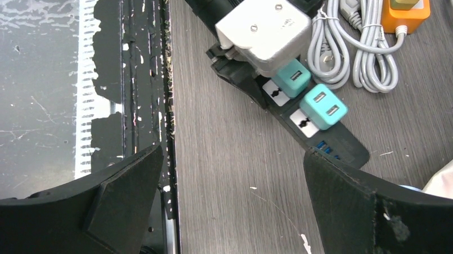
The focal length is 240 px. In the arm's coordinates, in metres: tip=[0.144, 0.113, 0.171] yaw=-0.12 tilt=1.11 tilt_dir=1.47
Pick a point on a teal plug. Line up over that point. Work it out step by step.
Teal plug: pixel (322, 106)
Spot straight below the gripper: (237, 166)
Error right in the image ≈ 0.086 m
Error up in the image ≈ 0.054 m
Image right, in the arm's axes = (cos(yaw), sin(yaw)) = (cos(-0.12), sin(-0.12)) = (0.993, -0.120)
Image up, in the arm's axes = (-sin(yaw), cos(yaw)) = (0.120, 0.993)
Move = error right × image right + error up × image up = 0.086 × (0.993, -0.120) + 0.054 × (0.120, 0.993) = (0.092, 0.043) m
Target = tip + move = (0.144, 0.113) + (0.092, 0.043) = (0.236, 0.156) m
Length of the move = √(0.092² + 0.043²) = 0.102 m
Lined up before moving (within 0.02 m)? 0.102 ≥ 0.02, so no
